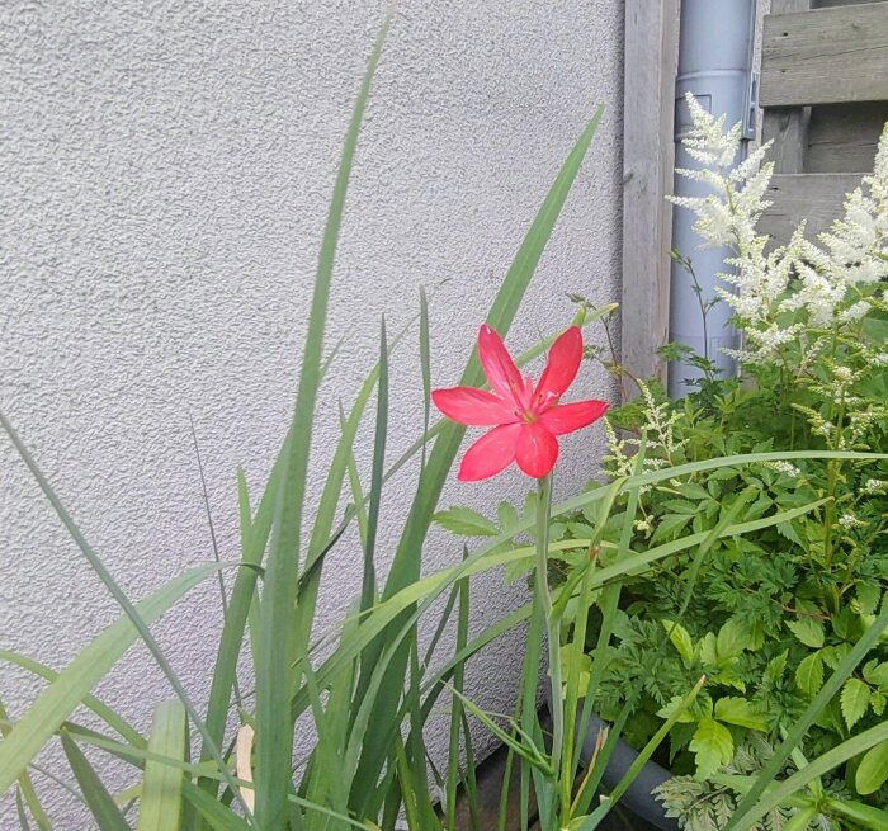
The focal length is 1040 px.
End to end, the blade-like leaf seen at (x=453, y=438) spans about 41.6 centimetres.
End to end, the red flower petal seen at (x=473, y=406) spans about 4.0 centimetres.
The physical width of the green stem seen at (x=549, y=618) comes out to 0.5 centimetres.
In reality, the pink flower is 7.7 centimetres wide.
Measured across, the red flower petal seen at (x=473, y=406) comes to 1.6 centimetres.
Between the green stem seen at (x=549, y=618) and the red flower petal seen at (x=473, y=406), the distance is 11.8 centimetres.
